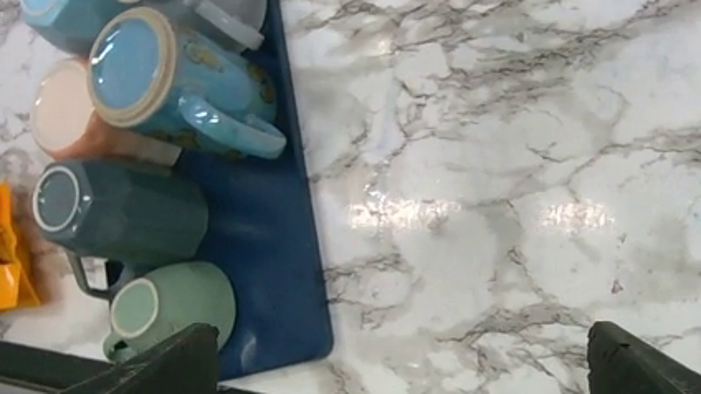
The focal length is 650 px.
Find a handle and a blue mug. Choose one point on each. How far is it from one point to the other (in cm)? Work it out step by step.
Handle: at (252, 136), depth ≈ 45.6 cm
Blue mug: at (167, 85), depth ≈ 42.5 cm
Offset across the image ≈ 5.6 cm
Depth offset = 45.6 - 42.5 = 3.1 cm
Distance = √(offset across the image² + depth offset²) = √(5.6² + 3.1²) = 6.4 cm
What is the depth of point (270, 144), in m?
0.47
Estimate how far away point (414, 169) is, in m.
0.47
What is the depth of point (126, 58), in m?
0.44
